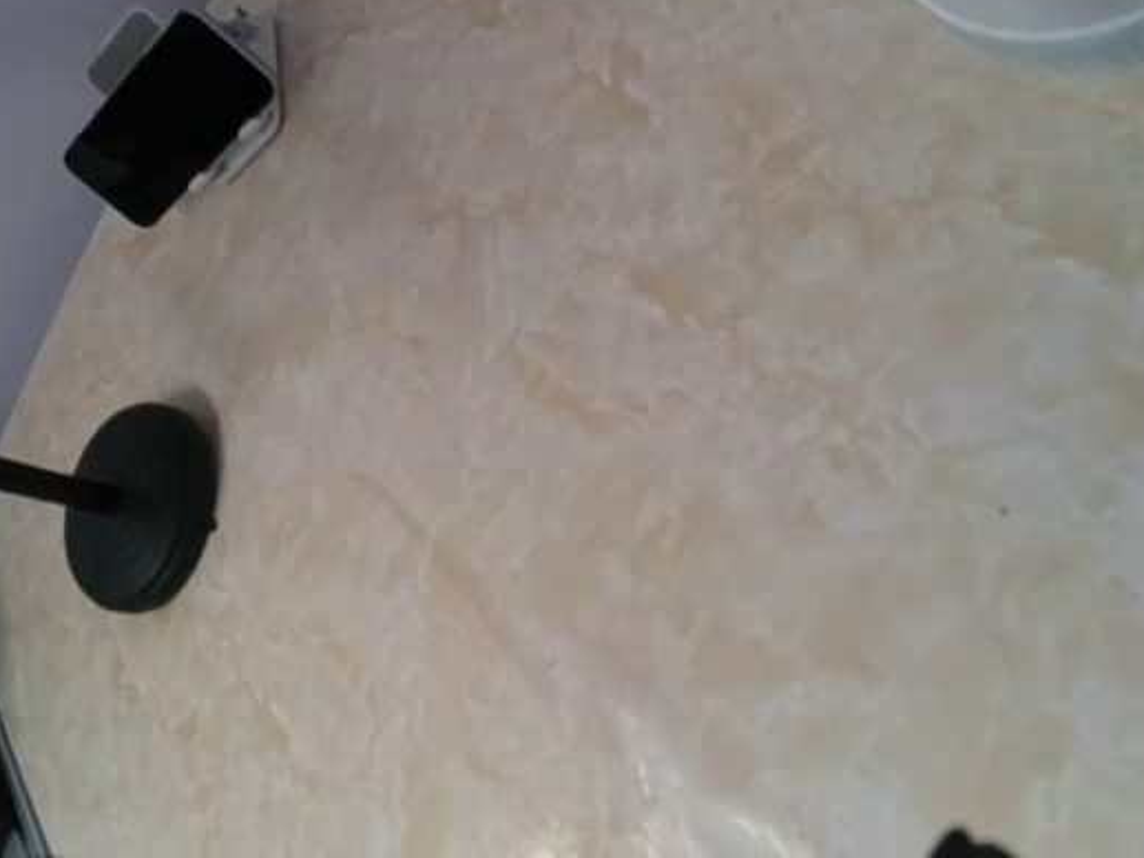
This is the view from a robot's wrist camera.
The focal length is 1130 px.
Pulling the phone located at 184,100 toward the side edge of the photo it's closest to: left or right? Answer: Left.
If each half of the frame held a separate inventory, which half's inventory, right or left, would be missing the stand located at 140,494? Answer: Right.
